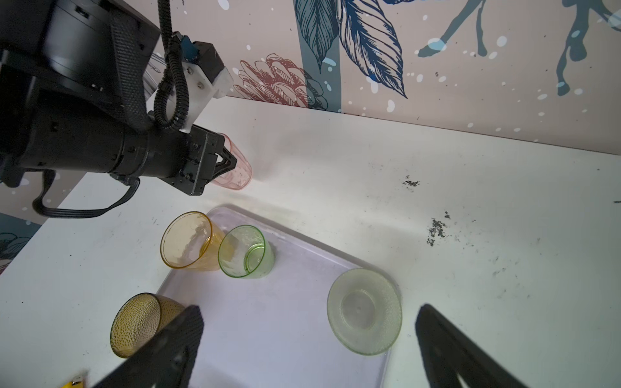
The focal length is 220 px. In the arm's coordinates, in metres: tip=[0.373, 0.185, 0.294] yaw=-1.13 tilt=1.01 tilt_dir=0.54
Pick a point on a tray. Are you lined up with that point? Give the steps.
Tray: pixel (270, 342)
Where the gripper would land if it went straight down: (332, 321)
Gap right in the picture ≈ -0.104 m
Gap up in the picture ≈ -0.023 m
Picture right, in the arm's axes = (cos(yaw), sin(yaw)) = (cos(-1.13), sin(-1.13)) = (0.427, -0.904)
Picture up, in the arm's axes = (-sin(yaw), cos(yaw)) = (0.904, 0.427)
Move = gap right × picture right + gap up × picture up = -0.104 × (0.427, -0.904) + (-0.023) × (0.904, 0.427) = (-0.065, 0.084) m
Target = tip + move = (0.373, 0.185) + (-0.065, 0.084) = (0.308, 0.269) m
Length of the move = √((-0.065)² + 0.084²) = 0.106 m
Lined up (within 0.02 m)? 0.106 ≥ 0.02, so no
